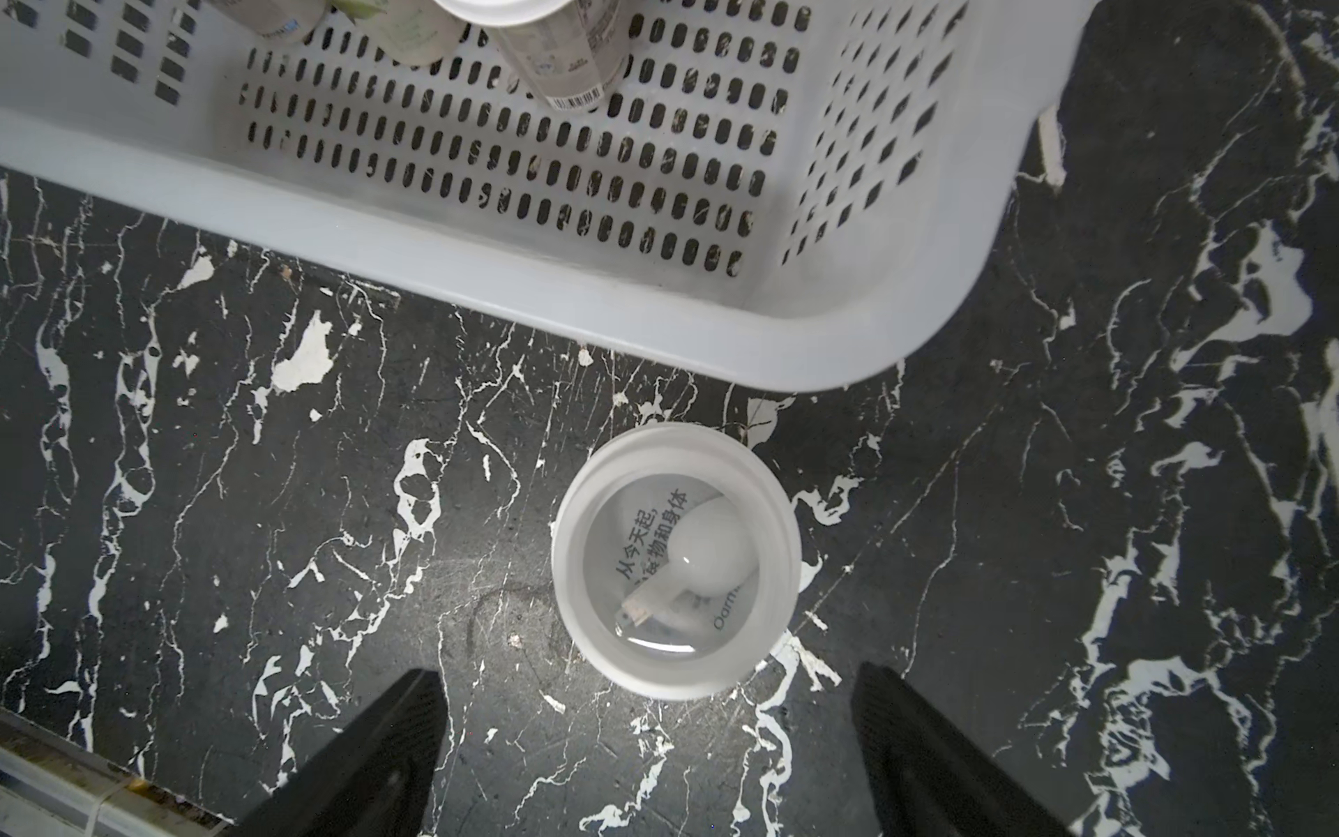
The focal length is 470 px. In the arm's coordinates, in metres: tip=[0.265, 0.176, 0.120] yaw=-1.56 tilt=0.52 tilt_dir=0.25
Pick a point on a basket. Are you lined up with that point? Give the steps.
Basket: at (508, 290)
Spot straight below the gripper: (670, 617)
Offset right in the picture ≈ -0.033 m
Offset up in the picture ≈ 0.077 m
Picture right, in the arm's axes = (cos(yaw), sin(yaw)) = (cos(-1.56), sin(-1.56)) = (0.011, -1.000)
Picture up, in the arm's axes = (-sin(yaw), cos(yaw)) = (1.000, 0.011)
Move = offset right × picture right + offset up × picture up = -0.033 × (0.011, -1.000) + 0.077 × (1.000, 0.011) = (0.077, 0.034) m
New position = tip + move = (0.265, 0.176) + (0.077, 0.034) = (0.342, 0.210) m
Length of the move = √(0.077² + 0.034²) = 0.084 m
Lined up (within 0.02 m)? 0.084 ≥ 0.02, so no
